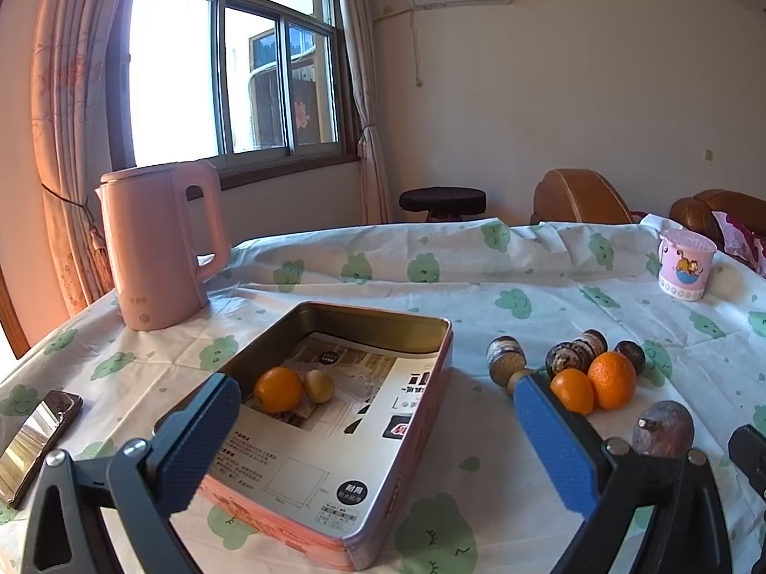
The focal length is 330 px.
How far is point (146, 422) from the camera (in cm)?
21.5
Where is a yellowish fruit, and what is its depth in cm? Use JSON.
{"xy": [317, 382], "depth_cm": 24.1}
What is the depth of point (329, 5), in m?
1.825
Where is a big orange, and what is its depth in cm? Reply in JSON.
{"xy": [611, 375], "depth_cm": 19.1}
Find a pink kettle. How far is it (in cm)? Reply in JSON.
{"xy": [158, 275], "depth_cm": 36.3}
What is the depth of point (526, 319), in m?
0.337
